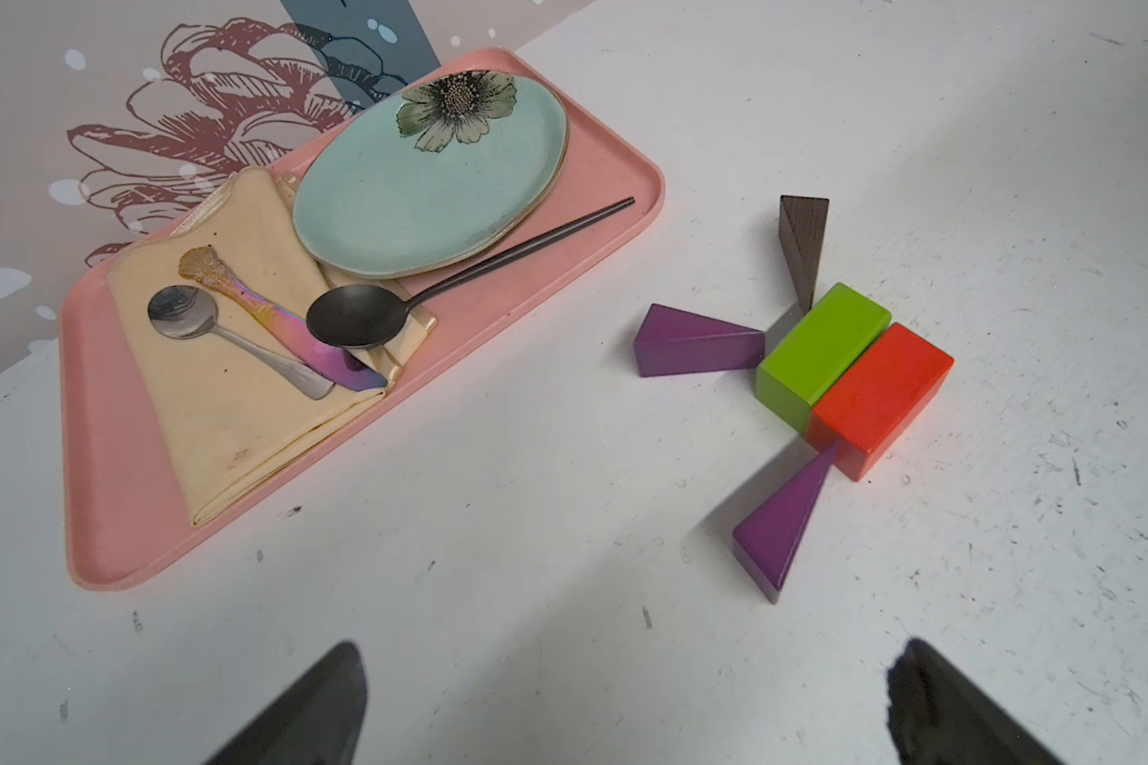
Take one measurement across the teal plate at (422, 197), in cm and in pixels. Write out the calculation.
True size ≈ 19.6 cm
Edges: (301, 241), (564, 110)
Size in the image = √((564 - 301)² + (241 - 110)²) = 294 px
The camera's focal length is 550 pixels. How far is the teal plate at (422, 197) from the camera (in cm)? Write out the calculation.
Distance = focal length × true size / size in the image = 550 × 19.6 / 294 = 36.7 cm
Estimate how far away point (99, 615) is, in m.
0.275
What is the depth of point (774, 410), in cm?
26.6
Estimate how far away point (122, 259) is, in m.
0.400
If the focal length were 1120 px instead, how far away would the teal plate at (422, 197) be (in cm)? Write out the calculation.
Distance = focal length × true size / size in the image = 1120 × 19.6 / 294 = 74.7 cm
